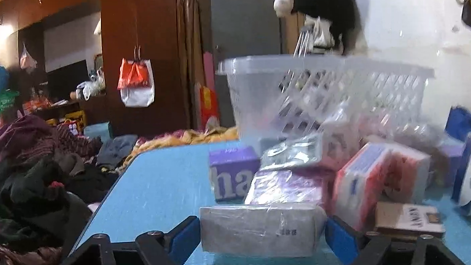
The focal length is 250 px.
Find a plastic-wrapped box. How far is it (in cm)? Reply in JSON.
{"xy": [272, 230], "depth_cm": 13.5}
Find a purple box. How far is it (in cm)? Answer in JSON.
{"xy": [233, 166], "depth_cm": 22.7}
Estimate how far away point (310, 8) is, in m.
1.124
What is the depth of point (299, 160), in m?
0.194
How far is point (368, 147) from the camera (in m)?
0.200
